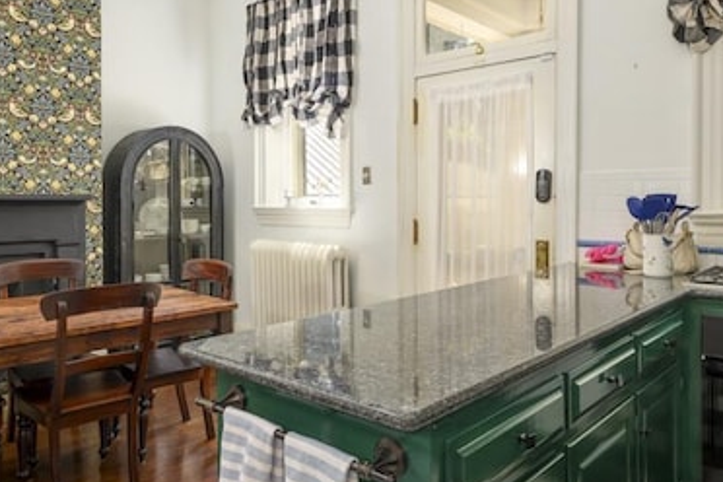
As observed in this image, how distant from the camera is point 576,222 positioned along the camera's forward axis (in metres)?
3.03

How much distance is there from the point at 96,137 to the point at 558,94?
2.87 m

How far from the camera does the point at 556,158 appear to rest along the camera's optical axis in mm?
3089

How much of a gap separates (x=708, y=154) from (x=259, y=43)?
2.99m

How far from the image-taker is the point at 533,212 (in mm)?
3185

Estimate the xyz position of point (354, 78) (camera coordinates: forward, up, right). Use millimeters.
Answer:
(3931, 1047, -49)

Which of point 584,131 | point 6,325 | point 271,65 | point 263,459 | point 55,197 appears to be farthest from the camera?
point 271,65

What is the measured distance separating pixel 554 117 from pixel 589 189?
0.40 m

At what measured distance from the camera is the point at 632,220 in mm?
2875

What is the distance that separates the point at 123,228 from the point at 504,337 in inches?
127

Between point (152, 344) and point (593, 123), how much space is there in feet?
7.31

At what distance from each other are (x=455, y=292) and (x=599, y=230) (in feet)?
3.63

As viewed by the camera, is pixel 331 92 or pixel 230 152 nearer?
pixel 331 92

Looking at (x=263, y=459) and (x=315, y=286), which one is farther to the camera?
(x=315, y=286)

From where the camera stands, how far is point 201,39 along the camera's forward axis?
4.83 m

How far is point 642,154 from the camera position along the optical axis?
284 cm

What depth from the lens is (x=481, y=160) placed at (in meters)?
3.39

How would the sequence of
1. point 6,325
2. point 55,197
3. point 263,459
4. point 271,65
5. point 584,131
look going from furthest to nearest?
point 271,65 > point 55,197 > point 584,131 > point 6,325 > point 263,459

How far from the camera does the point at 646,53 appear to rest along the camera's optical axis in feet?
9.17

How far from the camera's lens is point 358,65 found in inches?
155

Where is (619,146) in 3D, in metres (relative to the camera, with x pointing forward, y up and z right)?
(2.91, 0.44, 1.17)

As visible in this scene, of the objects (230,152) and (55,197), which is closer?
(55,197)

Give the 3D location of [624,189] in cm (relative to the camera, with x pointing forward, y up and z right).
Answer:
(290, 24, 119)
